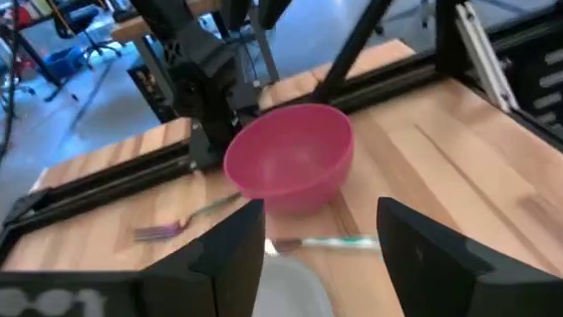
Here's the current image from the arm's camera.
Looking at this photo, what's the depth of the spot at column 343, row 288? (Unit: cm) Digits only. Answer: 30.0
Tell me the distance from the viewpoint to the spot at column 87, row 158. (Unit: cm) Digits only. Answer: 66.6
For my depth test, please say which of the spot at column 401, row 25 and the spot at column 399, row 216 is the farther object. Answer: spot at column 401, row 25
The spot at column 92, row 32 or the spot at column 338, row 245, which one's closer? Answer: spot at column 338, row 245
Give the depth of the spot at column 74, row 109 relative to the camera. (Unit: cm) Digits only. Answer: 355.2
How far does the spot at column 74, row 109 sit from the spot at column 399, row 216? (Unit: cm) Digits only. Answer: 418.0
